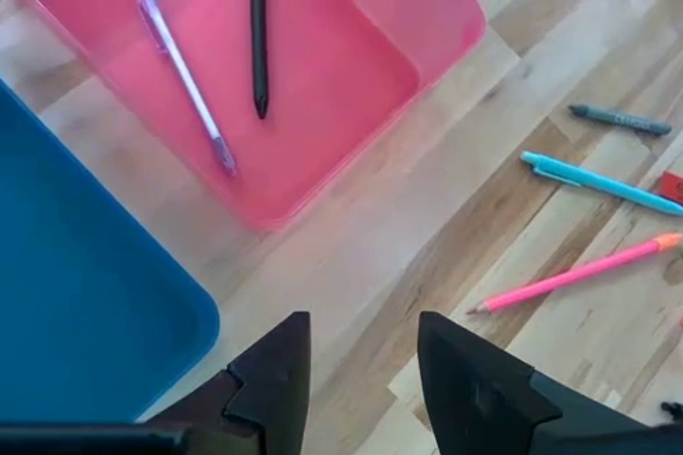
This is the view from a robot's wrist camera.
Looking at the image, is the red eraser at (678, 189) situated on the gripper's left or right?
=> For the red eraser at (678, 189), it's right.
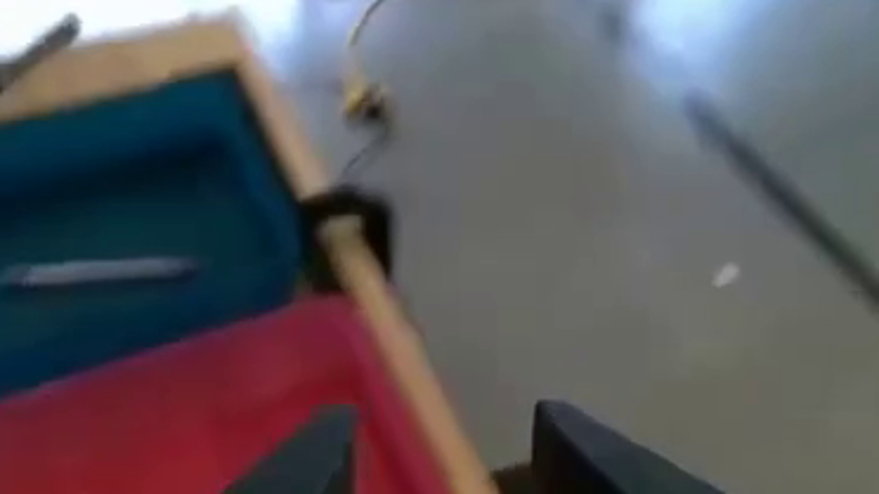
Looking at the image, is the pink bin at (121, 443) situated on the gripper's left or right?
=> For the pink bin at (121, 443), it's left.
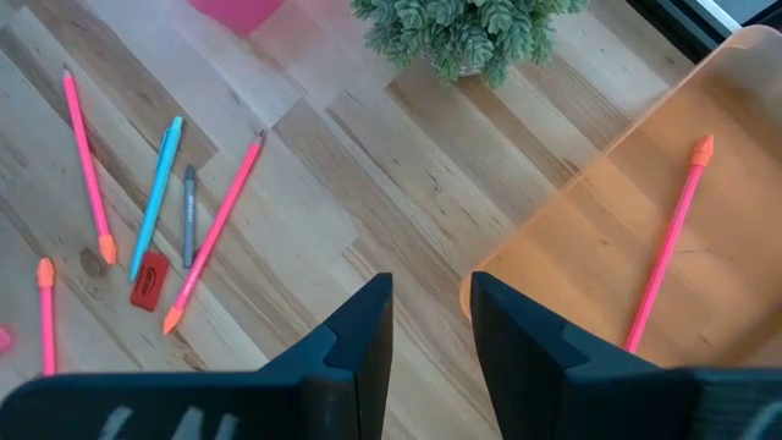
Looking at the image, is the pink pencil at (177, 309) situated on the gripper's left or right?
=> For the pink pencil at (177, 309), it's left.
